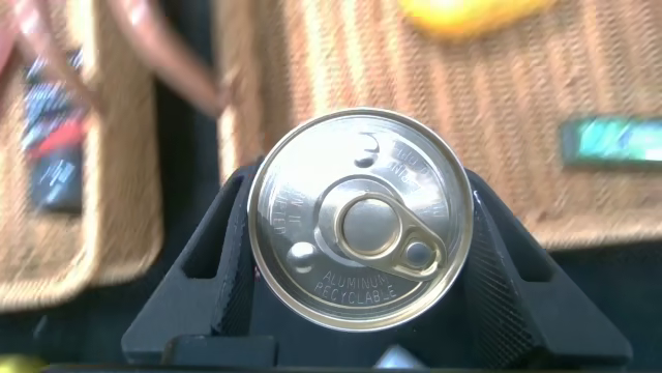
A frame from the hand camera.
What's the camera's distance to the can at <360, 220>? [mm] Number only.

101

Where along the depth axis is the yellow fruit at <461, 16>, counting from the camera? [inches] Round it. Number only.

8

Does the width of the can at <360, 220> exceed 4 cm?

Yes.

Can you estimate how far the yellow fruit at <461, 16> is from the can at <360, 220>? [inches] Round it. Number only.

7

